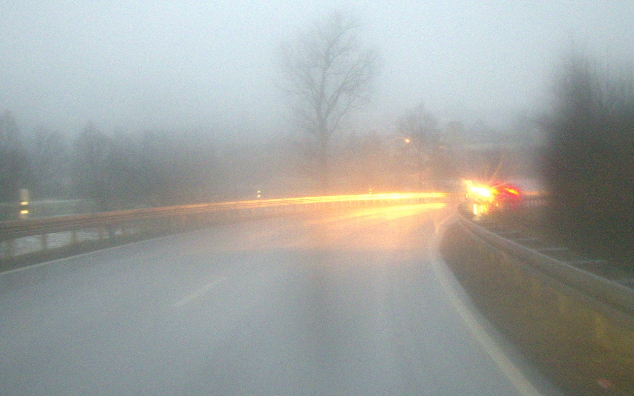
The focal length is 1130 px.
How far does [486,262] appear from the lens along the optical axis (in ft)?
68.7

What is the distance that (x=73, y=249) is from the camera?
24186 millimetres

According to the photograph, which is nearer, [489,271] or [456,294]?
[456,294]

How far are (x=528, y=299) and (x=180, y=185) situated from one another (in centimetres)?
4826

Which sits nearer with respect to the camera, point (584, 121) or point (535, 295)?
point (535, 295)

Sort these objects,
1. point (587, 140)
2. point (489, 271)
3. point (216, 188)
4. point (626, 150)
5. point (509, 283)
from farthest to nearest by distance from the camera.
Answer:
point (216, 188), point (587, 140), point (626, 150), point (489, 271), point (509, 283)

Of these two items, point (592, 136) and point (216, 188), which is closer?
point (592, 136)

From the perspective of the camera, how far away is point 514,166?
20.2 m

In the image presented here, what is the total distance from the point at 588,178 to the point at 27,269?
17413 mm

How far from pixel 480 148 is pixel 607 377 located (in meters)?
11.2

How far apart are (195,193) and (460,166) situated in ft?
139

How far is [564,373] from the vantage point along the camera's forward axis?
30.7ft

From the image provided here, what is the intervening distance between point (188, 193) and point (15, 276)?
4441 cm

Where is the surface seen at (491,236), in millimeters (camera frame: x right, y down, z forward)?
(3188, 769, 20436)

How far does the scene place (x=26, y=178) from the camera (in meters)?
20.5

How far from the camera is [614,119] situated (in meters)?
25.4

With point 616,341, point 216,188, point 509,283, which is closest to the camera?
point 616,341

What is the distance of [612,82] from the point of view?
29.9 metres

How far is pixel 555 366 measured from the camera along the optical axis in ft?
31.9

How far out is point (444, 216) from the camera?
20423 mm

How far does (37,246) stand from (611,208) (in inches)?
523

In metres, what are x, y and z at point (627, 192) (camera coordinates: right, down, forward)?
(6.83, -0.02, 24.69)

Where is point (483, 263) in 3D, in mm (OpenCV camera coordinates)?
(3130, 1283, 21001)
